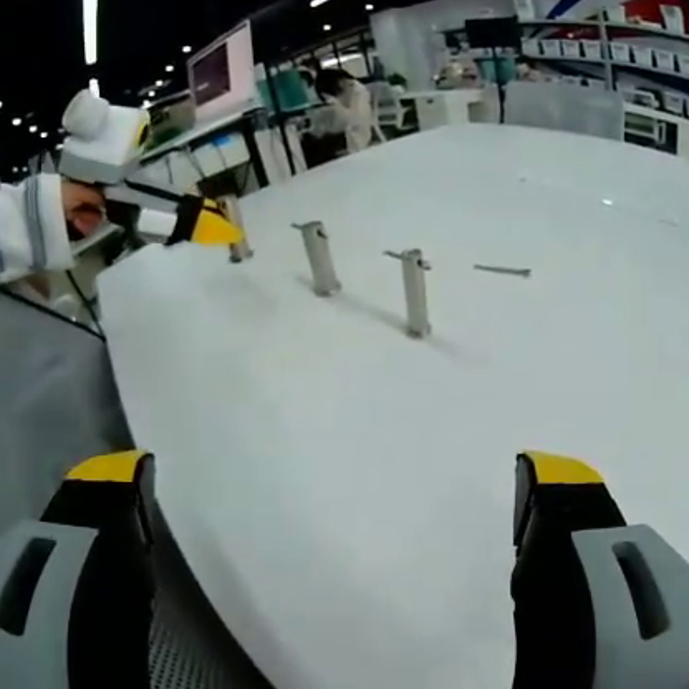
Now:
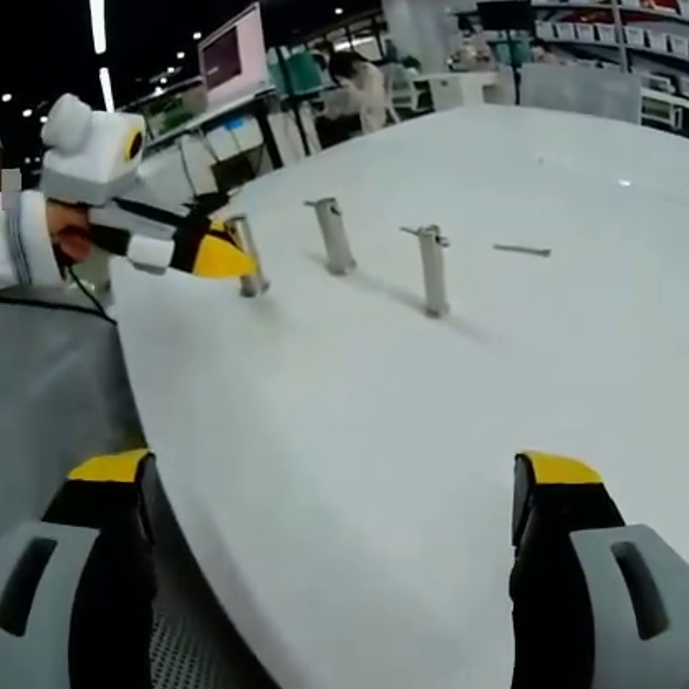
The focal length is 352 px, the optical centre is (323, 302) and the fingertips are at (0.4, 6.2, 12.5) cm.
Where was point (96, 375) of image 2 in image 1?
[85, 391]
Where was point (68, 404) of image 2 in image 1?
[58, 419]
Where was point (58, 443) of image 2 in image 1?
[50, 456]
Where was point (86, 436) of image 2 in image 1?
[77, 450]
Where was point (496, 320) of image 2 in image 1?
[476, 339]
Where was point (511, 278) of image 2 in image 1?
[494, 298]
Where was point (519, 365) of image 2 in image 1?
[499, 381]
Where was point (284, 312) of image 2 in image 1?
[272, 324]
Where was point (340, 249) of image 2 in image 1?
[325, 271]
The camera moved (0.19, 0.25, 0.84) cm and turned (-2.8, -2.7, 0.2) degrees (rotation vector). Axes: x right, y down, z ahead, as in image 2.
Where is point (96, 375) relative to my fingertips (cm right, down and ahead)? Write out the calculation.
Same point in image 1: (85, 391)
Lens distortion: too large to triangulate
Depth ≈ 26.1 cm
Right of the camera ≈ -20.2 cm
Down from the camera ≈ 6.4 cm
Offset = (right, down, depth) − fingertips = (-20.2, 6.4, 26.1) − (0.4, 6.2, 12.5) = (-20.6, 0.2, 13.6) cm
Would the fingertips close on that exact spot? no
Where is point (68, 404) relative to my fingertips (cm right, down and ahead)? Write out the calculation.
Same point in image 1: (58, 419)
Lens distortion: too large to triangulate
Depth ≈ 20.4 cm
Right of the camera ≈ -19.1 cm
Down from the camera ≈ 7.7 cm
Offset = (right, down, depth) − fingertips = (-19.1, 7.7, 20.4) − (0.4, 6.2, 12.5) = (-19.5, 1.5, 7.9) cm
Would the fingertips close on that exact spot? no
